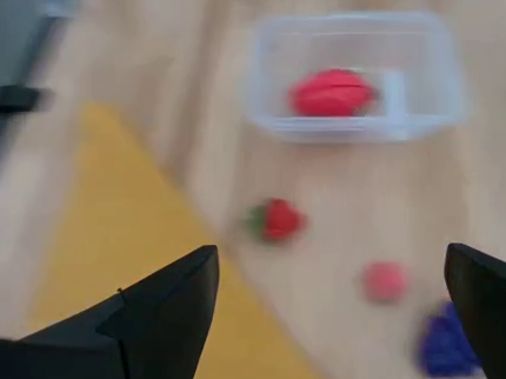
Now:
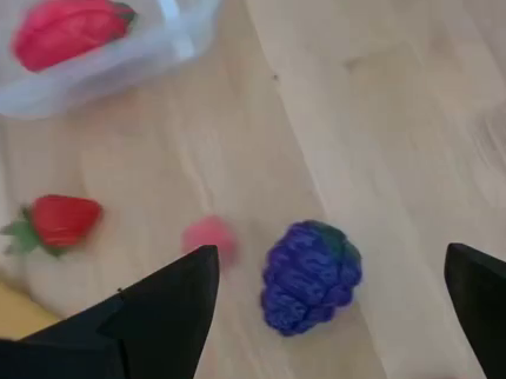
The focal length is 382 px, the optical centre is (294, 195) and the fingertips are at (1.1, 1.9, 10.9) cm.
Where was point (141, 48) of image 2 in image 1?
[370, 125]
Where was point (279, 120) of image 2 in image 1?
[459, 210]
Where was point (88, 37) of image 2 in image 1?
[346, 103]
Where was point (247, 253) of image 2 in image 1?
[410, 299]
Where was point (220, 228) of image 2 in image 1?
[399, 272]
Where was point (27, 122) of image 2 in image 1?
[271, 141]
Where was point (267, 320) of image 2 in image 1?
[418, 359]
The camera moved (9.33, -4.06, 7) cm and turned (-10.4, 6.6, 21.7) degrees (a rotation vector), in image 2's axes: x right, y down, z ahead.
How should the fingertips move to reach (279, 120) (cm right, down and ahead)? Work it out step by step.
In image 1: (459, 210)
Lens distortion: small
Without the rotation = (459, 210) rotated by (10.4, -6.6, -21.7) degrees = (394, 89)
Parallax in x = 394 - 279 = 115 px
Pixels from centre = 394 - 294 = 100 px
Depth = (focal length * move right - pixels from centre * move ahead) / parallax = (382 * 9.33 - 100 * 7) / 115 = (3564.06 - 700) / 115 = 2864.06 / 115 = 24.9 cm
Right of the camera = (x - centre x) * depth / focal length = (279 - 294) * 24.9 / 382 = -1.0 cm
Down from the camera = (y - centre y) * depth / focal length = (120 - 195) * 24.9 / 382 = -4.9 cm
From the fingertips = (right, down, depth) - fingertips = (-1.0, -4.9, 24.9) - (1.1, 1.9, 10.9) = (-2.1, -6.8, 14.0) cm
Between the fingers? no
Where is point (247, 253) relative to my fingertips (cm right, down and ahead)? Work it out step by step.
In image 1: (410, 299)
Lens distortion: small
Without the rotation = (410, 299) rotated by (10.4, -6.6, -21.7) degrees = (378, 188)
Parallax in x = 378 - 247 = 131 px
Pixels from centre = 378 - 294 = 84 px
Depth = (focal length * move right - pixels from centre * move ahead) / parallax = (382 * 9.33 - 84 * 7) / 131 = (3564.06 - 588) / 131 = 2976.06 / 131 = 22.7 cm
Right of the camera = (x - centre x) * depth / focal length = (247 - 294) * 22.7 / 382 = -2.8 cm
Down from the camera = (y - centre y) * depth / focal length = (253 - 195) * 22.7 / 382 = 3.4 cm
From the fingertips = (right, down, depth) - fingertips = (-2.8, 3.4, 22.7) - (1.1, 1.9, 10.9) = (-3.9, 1.5, 11.8) cm
Between the fingers? no
